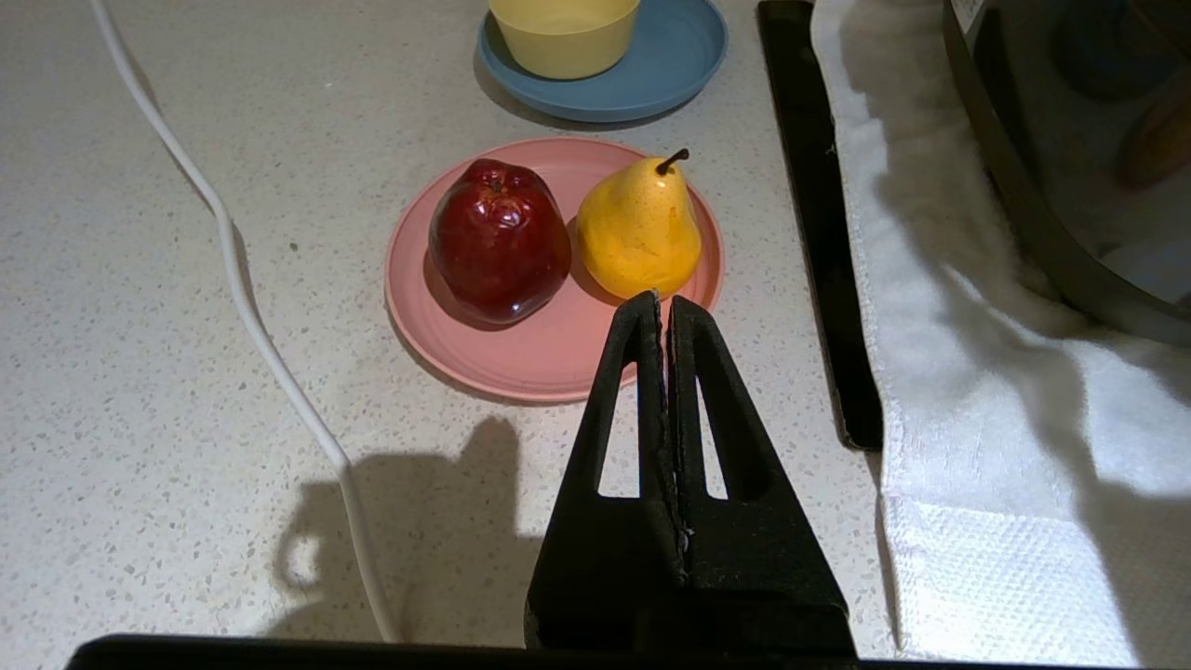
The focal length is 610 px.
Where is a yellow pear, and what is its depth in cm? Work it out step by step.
Pixel: (639, 229)
Opposite edges: (577, 239), (696, 219)
Size in the image = sqrt((696 - 577)^2 + (239 - 219)^2) = 121 px
True size ≈ 6.7 cm
Depth = focal length * true size / size in the image = 610 * 6.7 / 121 = 33.8 cm
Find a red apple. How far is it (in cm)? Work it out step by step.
Pixel: (498, 242)
Opposite edges: (436, 205), (559, 288)
Size in the image = sqrt((559 - 436)^2 + (288 - 205)^2) = 148 px
True size ≈ 7.5 cm
Depth = focal length * true size / size in the image = 610 * 7.5 / 148 = 30.9 cm
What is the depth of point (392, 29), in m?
0.532
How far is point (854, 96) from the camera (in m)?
0.470
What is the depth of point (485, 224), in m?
0.294
